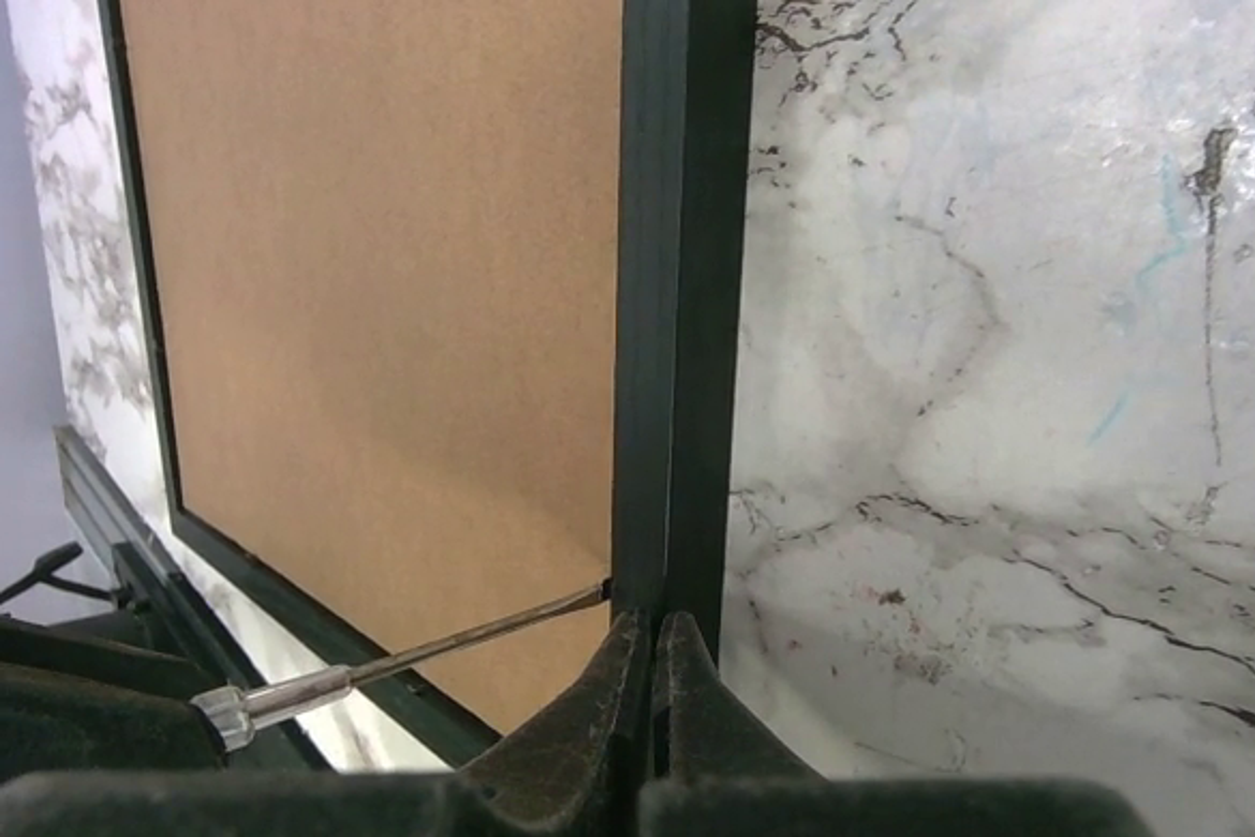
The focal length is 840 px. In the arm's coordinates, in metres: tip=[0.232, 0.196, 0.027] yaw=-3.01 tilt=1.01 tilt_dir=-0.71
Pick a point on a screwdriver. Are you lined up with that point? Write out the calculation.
Screwdriver: at (237, 709)
Spot straight below the gripper: (720, 613)
Gap right in the image ≈ -0.023 m
Gap up in the image ≈ -0.002 m
Image right, in the arm's axes = (cos(yaw), sin(yaw)) = (cos(-3.01), sin(-3.01)) = (-0.991, -0.131)
Image up, in the arm's axes = (-sin(yaw), cos(yaw)) = (0.131, -0.991)
Move = gap right * image right + gap up * image up = -0.023 * (-0.991, -0.131) + (-0.002) * (0.131, -0.991) = (0.023, 0.005) m
Target = tip + move = (0.232, 0.196) + (0.023, 0.005) = (0.255, 0.201) m
Length of the move = sqrt(0.023^2 + 0.005^2) = 0.024 m
Lined up (within 0.02 m)? 0.024 >= 0.02, so no
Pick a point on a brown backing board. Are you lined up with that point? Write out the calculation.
Brown backing board: at (378, 177)
Spot straight below the gripper: (720, 613)
Gap right in the image ≈ -0.103 m
Gap up in the image ≈ 0.094 m
Image right, in the arm's axes = (cos(yaw), sin(yaw)) = (cos(-3.01), sin(-3.01)) = (-0.991, -0.131)
Image up, in the arm's axes = (-sin(yaw), cos(yaw)) = (0.131, -0.991)
Move = gap right * image right + gap up * image up = -0.103 * (-0.991, -0.131) + 0.094 * (0.131, -0.991) = (0.114, -0.080) m
Target = tip + move = (0.232, 0.196) + (0.114, -0.080) = (0.346, 0.116) m
Length of the move = sqrt(0.114^2 + (-0.080)^2) = 0.139 m
Lined up (within 0.02 m)? 0.139 >= 0.02, so no
